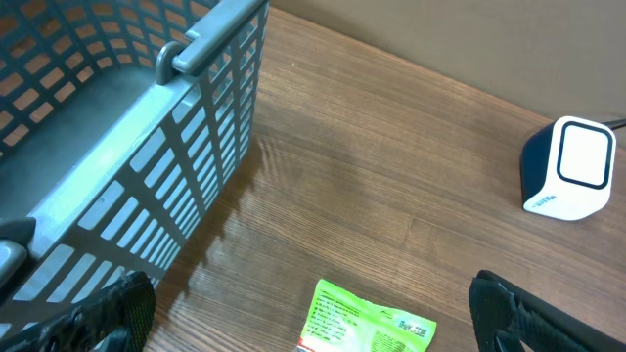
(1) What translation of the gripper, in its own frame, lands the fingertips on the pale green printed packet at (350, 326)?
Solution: 4.1 centimeters to the right, 22.4 centimeters down and 16.6 centimeters forward.
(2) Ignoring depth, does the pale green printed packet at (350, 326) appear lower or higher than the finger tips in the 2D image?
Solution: Lower.
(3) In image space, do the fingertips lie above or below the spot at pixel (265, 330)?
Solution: Above.
